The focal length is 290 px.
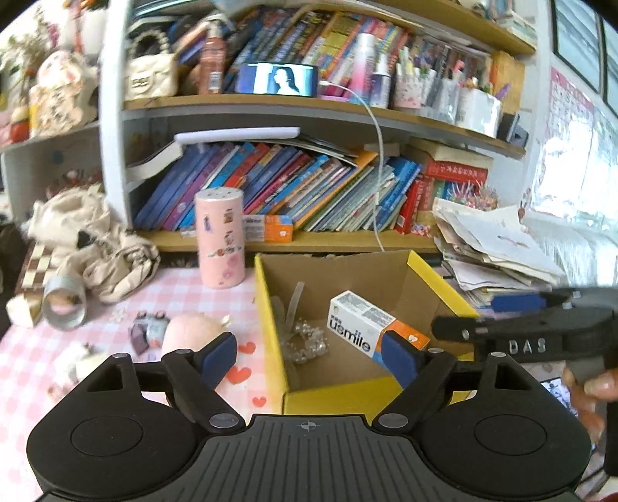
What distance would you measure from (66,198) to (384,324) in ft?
2.030

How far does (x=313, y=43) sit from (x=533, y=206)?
1.157 metres

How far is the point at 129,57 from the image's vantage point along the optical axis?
1.143 feet

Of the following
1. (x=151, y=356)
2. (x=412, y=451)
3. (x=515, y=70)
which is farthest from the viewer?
(x=515, y=70)

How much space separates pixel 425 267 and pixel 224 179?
0.427 m

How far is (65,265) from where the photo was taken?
0.352 metres

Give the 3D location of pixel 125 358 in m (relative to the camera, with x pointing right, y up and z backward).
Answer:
(-0.065, -0.032, -0.082)

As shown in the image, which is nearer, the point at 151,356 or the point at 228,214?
the point at 151,356

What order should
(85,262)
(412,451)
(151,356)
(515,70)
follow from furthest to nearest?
1. (515,70)
2. (85,262)
3. (151,356)
4. (412,451)

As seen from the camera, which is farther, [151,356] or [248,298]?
[248,298]

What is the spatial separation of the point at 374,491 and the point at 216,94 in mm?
551

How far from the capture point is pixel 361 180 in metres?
0.619

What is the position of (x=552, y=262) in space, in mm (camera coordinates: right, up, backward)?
(576, 11, -508)

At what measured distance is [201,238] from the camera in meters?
0.459

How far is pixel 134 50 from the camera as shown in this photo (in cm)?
35.0

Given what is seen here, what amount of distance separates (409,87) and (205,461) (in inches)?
24.77

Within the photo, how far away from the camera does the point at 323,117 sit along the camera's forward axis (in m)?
0.575

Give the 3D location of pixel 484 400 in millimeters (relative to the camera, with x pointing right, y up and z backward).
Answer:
(46, -35, -60)

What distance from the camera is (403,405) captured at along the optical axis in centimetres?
6.6

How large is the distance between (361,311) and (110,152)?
0.517m

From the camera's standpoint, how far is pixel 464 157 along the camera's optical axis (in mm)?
626

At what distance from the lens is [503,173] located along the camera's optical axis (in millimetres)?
633
